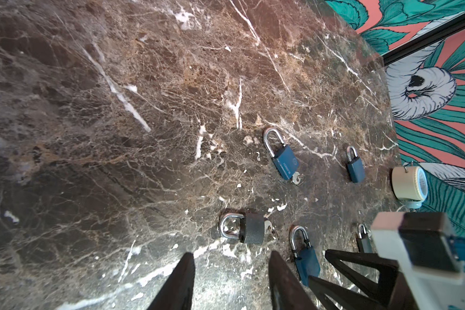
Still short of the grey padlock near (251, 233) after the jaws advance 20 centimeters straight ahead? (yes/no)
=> No
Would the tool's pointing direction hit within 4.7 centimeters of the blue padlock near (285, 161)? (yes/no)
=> No
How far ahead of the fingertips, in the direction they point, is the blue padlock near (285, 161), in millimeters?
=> 167 millimeters
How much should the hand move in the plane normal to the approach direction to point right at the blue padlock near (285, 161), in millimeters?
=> 84 millimeters to the right, then 35 millimeters down
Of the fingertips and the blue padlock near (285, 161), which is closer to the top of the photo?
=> The blue padlock near (285, 161)
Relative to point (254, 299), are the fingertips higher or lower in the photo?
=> Higher
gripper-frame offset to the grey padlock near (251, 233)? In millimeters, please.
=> 28 millimeters to the right, then 81 millimeters down, then 90 millimeters forward
